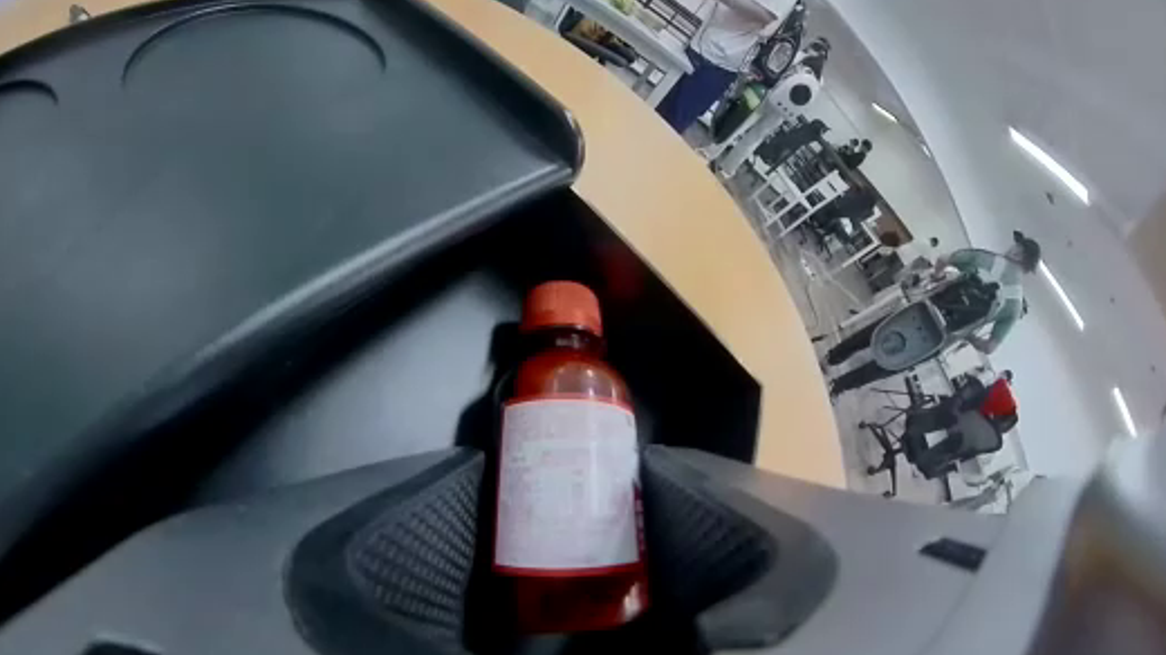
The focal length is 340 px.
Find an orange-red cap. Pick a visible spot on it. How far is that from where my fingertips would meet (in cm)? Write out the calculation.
Where the fingertips would meet: pixel (580, 443), depth ≈ 11.0 cm
Orange-red cap: pixel (557, 303), depth ≈ 10.1 cm
Ahead = object depth − fingertip depth = 10.1 − 11.0 = -0.9 cm
Right of the fingertips ≈ -0.8 cm
Down from the fingertips ≈ -4.9 cm
Total distance = √(ahead² + right² + down²) = √((-0.9)² + (-0.8)² + (-4.9)²) = 5.0 cm
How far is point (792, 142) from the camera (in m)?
3.202
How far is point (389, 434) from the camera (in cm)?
9.5
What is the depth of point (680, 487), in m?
0.071
